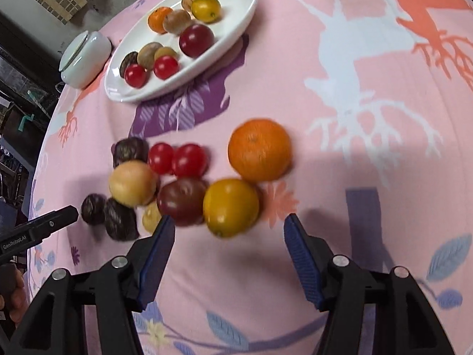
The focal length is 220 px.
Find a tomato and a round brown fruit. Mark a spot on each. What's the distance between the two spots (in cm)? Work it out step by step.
Tomato: at (190, 159), depth ≈ 17.5 cm
Round brown fruit: at (146, 60), depth ≈ 25.4 cm
Gap across the image ≈ 15.4 cm
Depth gap = 25.4 - 17.5 = 7.9 cm
Distance = sqrt(gap across the image^2 + depth gap^2) = sqrt(15.4^2 + 7.9^2) = 17.3 cm
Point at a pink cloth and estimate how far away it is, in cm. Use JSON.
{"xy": [389, 79], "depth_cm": 13.6}
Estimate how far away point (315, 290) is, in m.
0.067
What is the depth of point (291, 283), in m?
0.131
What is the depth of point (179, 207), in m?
0.152
